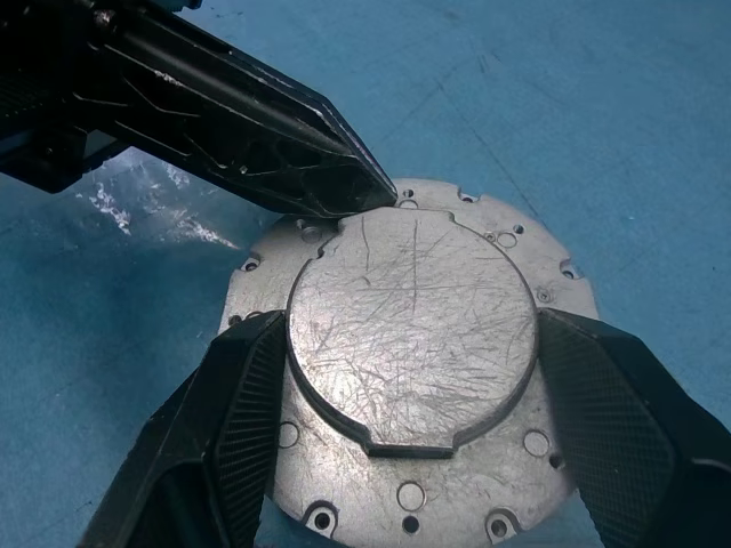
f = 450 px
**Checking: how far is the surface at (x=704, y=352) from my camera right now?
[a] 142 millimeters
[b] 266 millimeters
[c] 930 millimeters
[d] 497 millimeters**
a

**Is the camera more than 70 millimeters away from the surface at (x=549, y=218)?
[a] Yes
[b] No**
a

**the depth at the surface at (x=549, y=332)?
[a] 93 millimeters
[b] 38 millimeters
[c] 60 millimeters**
a

